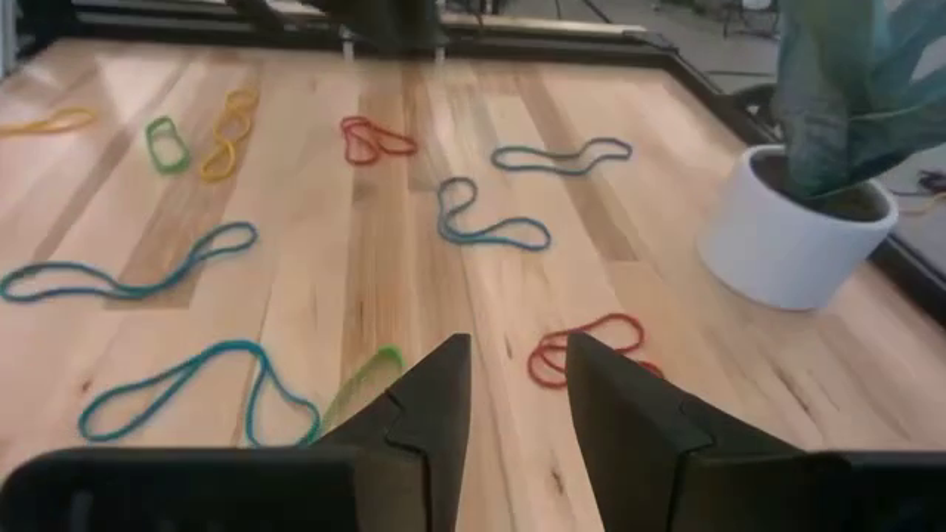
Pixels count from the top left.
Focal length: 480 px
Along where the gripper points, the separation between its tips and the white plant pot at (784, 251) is 0.191 m.
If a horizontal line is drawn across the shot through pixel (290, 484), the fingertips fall above it.
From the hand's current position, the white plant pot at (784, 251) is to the right.
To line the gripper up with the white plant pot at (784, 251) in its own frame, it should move 0.185 m to the right and 0.040 m down.
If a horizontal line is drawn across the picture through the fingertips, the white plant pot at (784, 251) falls above it.
